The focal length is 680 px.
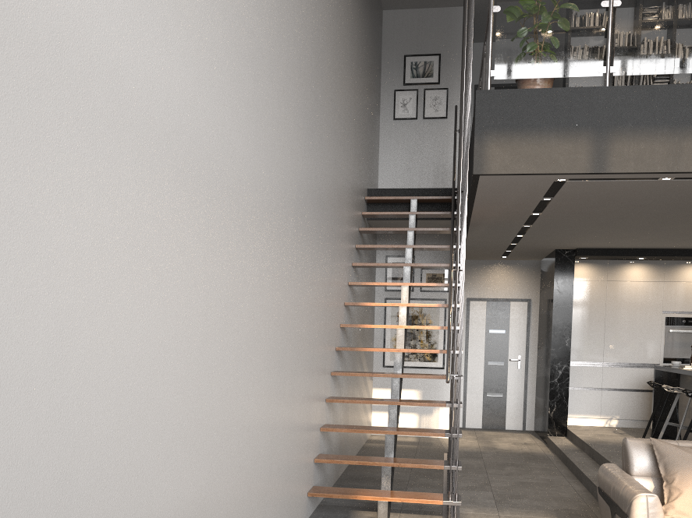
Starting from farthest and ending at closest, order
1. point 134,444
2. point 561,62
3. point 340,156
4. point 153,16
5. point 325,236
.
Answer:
point 340,156, point 325,236, point 561,62, point 153,16, point 134,444

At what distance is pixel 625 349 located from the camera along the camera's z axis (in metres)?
9.34

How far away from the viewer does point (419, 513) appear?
5331mm

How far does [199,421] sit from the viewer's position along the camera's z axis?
2.83 metres

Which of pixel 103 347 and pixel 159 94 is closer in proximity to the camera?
pixel 103 347

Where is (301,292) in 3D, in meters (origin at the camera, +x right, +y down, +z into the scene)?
(-0.32, 0.24, 4.88)

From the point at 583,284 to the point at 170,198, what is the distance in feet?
26.2

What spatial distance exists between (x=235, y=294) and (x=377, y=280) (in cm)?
654

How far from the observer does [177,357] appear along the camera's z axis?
262cm

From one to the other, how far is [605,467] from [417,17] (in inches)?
292

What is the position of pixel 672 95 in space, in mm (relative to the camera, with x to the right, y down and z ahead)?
(2263, -1115, 5018)

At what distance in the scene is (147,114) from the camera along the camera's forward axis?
95.7 inches

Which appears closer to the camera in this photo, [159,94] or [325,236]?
[159,94]

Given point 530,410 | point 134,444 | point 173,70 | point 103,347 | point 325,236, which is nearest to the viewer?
point 103,347

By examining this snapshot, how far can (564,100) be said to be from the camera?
5.12 m

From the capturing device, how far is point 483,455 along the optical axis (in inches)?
319

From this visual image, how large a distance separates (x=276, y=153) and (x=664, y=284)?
7.07m

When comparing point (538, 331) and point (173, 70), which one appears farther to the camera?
point (538, 331)

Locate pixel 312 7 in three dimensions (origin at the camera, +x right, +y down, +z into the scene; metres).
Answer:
(-0.24, -1.77, 5.27)

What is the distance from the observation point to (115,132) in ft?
7.21

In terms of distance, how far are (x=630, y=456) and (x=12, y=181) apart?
159 inches

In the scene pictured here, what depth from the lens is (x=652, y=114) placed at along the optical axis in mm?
5021

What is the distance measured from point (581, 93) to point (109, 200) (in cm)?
393
